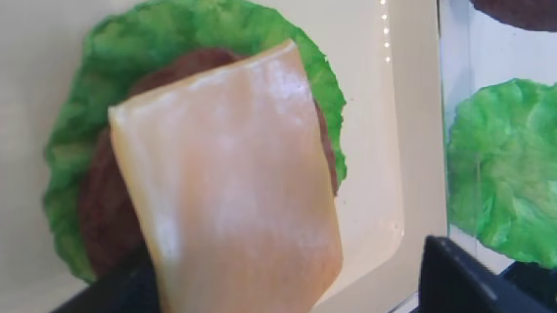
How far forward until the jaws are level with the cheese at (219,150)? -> Approximately 1.3 cm
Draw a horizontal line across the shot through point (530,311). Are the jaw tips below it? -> No
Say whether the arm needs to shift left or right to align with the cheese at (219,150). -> Left
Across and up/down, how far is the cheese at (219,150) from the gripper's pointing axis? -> Left by 2.1 cm, up by 2.3 cm
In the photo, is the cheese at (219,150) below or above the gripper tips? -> Above
